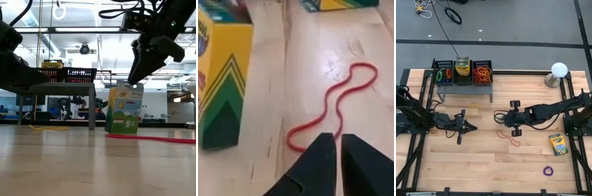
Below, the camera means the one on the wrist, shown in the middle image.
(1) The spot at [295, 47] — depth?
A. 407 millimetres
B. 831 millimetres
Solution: A
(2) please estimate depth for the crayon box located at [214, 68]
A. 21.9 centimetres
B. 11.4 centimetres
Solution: A
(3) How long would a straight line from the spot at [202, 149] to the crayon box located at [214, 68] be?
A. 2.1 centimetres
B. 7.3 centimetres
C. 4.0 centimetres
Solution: B
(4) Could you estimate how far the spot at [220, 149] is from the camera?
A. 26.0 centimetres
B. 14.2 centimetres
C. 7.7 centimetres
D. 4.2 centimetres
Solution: A
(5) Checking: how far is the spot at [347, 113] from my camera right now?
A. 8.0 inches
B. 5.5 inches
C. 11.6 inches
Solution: C
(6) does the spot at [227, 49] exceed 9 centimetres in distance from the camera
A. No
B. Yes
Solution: B
